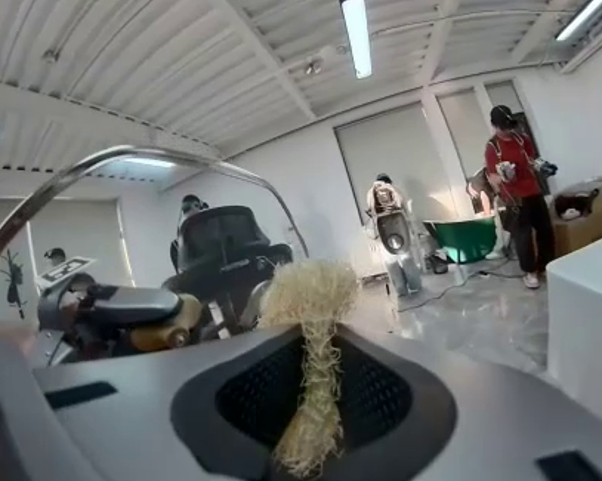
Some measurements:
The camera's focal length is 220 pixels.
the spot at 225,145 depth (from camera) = 3.979 meters
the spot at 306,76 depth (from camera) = 2.469 meters
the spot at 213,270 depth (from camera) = 0.743 meters
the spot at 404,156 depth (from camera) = 3.235 meters
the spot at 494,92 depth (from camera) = 2.505 meters
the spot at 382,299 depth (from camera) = 2.487 meters
